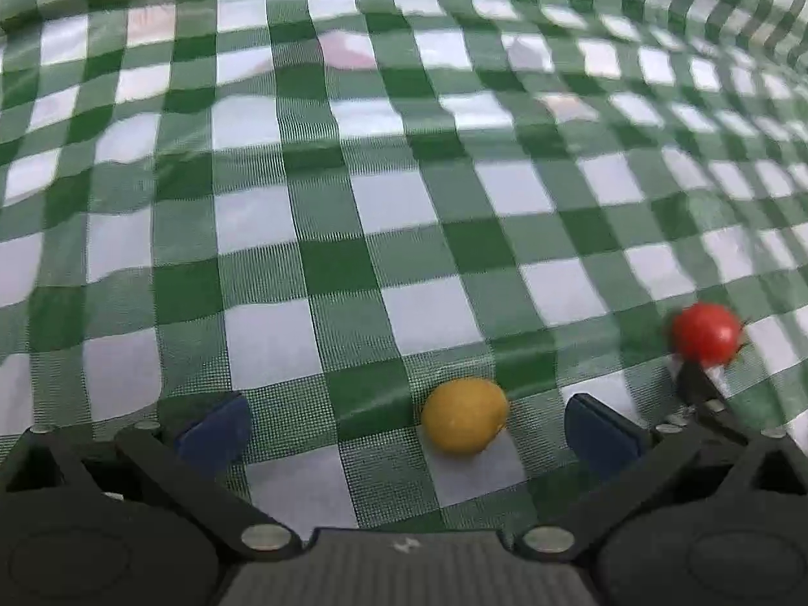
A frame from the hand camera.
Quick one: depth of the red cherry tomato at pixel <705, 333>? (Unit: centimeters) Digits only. 18.4
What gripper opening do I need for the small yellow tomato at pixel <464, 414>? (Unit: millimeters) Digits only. 30
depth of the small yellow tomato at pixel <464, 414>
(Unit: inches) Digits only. 6.0
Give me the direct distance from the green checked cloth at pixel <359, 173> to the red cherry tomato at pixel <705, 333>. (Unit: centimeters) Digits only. 17.3
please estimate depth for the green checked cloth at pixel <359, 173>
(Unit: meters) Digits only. 0.216
